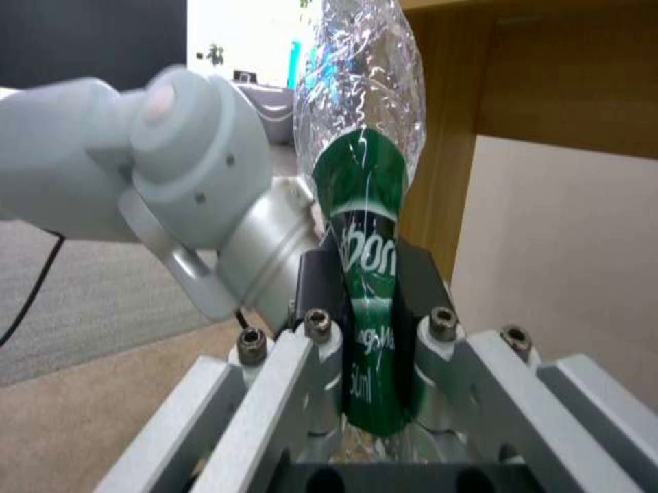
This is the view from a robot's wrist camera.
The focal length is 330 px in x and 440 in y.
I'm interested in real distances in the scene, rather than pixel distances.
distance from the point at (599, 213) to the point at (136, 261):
173 centimetres
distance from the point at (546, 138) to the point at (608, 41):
15 centimetres
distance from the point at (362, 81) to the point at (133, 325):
123 centimetres
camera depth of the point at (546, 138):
68 centimetres
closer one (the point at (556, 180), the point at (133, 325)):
the point at (556, 180)
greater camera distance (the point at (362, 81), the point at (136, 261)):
the point at (136, 261)
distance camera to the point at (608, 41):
60 centimetres
